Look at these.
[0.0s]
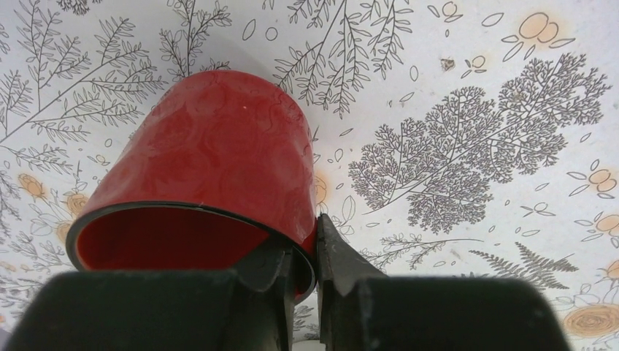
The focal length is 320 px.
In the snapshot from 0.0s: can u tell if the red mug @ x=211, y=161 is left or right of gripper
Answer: left
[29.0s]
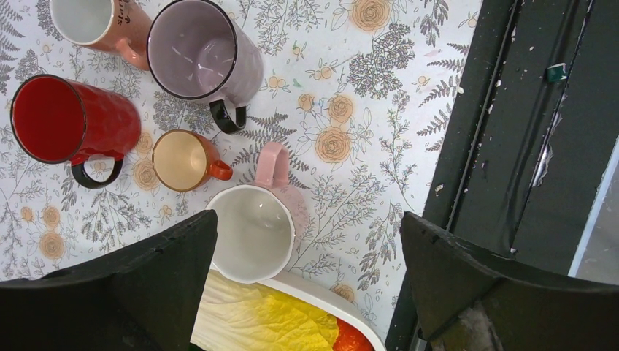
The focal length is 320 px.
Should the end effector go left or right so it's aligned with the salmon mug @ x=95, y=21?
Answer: left
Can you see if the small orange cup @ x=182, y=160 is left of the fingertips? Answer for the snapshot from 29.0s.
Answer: yes
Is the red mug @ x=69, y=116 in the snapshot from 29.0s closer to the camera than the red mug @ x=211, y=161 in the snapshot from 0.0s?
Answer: no
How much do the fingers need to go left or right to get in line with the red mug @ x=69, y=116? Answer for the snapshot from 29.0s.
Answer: left: 28.5 cm
